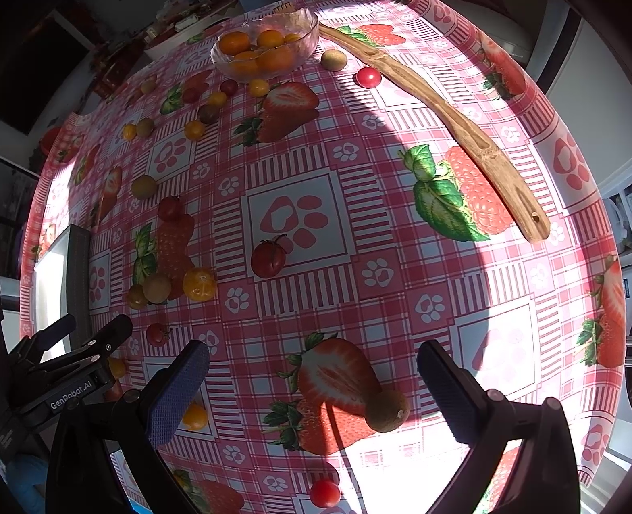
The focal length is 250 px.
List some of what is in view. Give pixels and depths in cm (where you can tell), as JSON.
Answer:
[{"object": "glass bowl", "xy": [266, 45]}, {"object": "kiwi", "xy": [387, 410], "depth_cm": 11.5}, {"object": "red tomato", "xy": [268, 259], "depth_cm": 15.2}, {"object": "long wooden utensil", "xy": [452, 126], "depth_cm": 15.9}]

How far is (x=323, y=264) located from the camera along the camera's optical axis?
16.2 centimetres

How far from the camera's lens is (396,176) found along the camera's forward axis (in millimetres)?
166

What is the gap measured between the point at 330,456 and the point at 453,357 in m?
0.108

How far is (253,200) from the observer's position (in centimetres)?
18.4

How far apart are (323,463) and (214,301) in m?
0.144

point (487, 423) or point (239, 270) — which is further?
point (239, 270)

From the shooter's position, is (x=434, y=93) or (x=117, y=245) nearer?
(x=434, y=93)

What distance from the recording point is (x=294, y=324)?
15.7 cm

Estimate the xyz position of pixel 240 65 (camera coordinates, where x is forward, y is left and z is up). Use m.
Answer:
(0.194, 0.077, 0.203)

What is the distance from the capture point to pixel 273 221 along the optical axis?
0.578 ft

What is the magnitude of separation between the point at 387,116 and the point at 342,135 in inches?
1.77

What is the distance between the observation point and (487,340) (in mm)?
130

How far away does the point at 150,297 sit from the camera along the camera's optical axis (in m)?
0.165

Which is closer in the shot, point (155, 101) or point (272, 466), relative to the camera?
point (272, 466)

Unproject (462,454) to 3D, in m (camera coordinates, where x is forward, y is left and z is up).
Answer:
(0.111, -0.107, -0.139)

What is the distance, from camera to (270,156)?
7.51 inches

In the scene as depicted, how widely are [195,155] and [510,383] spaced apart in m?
0.332
